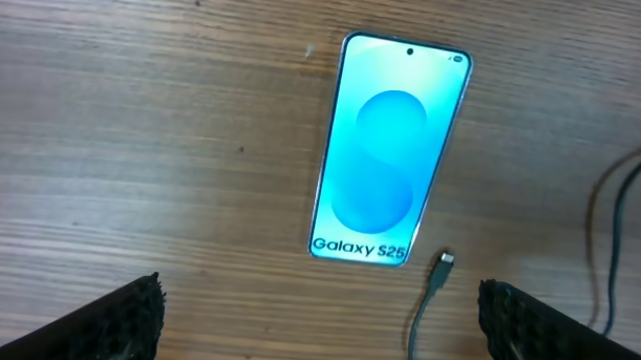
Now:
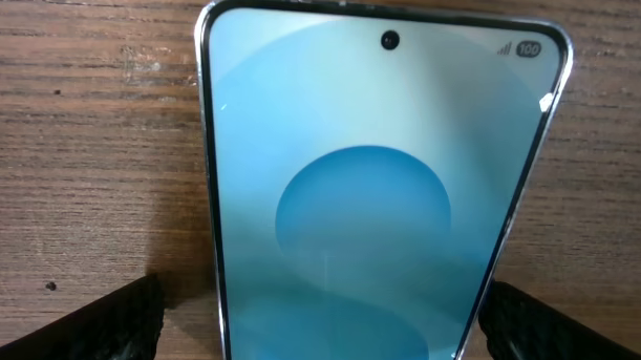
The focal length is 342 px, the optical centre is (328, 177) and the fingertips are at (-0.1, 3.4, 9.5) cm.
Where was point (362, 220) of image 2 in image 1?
[391, 123]
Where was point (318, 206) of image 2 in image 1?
[374, 113]
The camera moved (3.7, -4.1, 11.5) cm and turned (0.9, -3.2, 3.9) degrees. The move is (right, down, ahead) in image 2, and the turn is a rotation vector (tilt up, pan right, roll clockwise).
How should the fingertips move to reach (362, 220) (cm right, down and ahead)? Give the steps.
Match in image 1: (391, 123)
Lens distortion: small
With the camera's turn undone = (391, 123) rotated by (-0.9, 3.2, -3.9) degrees = (407, 123)
Parallax in y = 123 - 220 = -97 px
Pixels from centre = 123 - 177 = -54 px
Depth = (focal length × move down - pixels from centre × move ahead) / parallax = (342 × (-4.1) - (-54) × 11.5) / (-97) = (-1402.2 - (-621)) / (-97) = -781.2 / (-97) = 8.1 cm
Right of the camera = (x - centre x) × depth / focal length = (362 - 328) × 8.1 / 342 = 0.8 cm
Down from the camera = (y - centre y) × depth / focal length = (220 - 177) × 8.1 / 342 = 1.0 cm
From the fingertips = (right, down, depth) - fingertips = (0.8, 1.0, 8.1) - (-0.1, 3.4, 9.5) = (0.9, -2.4, -1.4) cm
Between the fingers? no
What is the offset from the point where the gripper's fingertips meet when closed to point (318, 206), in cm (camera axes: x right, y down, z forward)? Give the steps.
Match in image 1: (374, 113)
Lens distortion: small
With the camera's turn undone = (374, 113) rotated by (-0.9, 3.2, -3.9) degrees = (389, 114)
Parallax in y = 114 - 206 = -92 px
Pixels from centre = 114 - 177 = -63 px
Depth = (focal length × move down - pixels from centre × move ahead) / parallax = (342 × (-4.1) - (-63) × 11.5) / (-92) = (-1402.2 - (-724.5)) / (-92) = -677.7 / (-92) = 7.4 cm
Right of the camera = (x - centre x) × depth / focal length = (318 - 328) × 7.4 / 342 = -0.2 cm
Down from the camera = (y - centre y) × depth / focal length = (206 - 177) × 7.4 / 342 = 0.6 cm
From the fingertips = (right, down, depth) - fingertips = (-0.2, 0.6, 7.4) - (-0.1, 3.4, 9.5) = (-0.1, -2.8, -2.1) cm
Between the fingers? no
